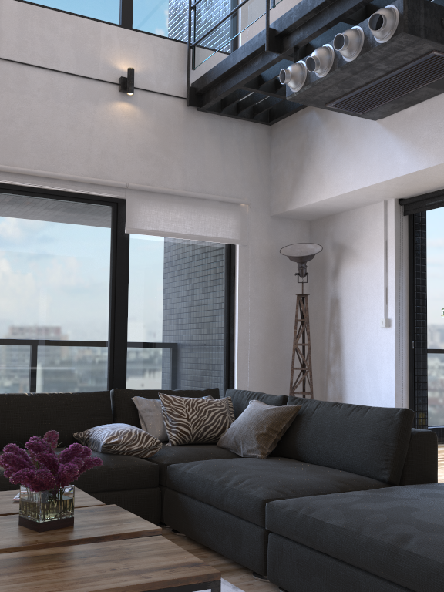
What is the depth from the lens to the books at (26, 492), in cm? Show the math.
Edge pixels: (14, 496), (74, 495)
True span across the view ≈ 24.2 cm
Span in the image = √((74 − 14)² + (496 − 495)²) = 60 px
Focal length ≈ 680 px
Depth = focal length × true span ÷ span in the image = 680 × 24.2 ÷ 60 = 274.3 cm
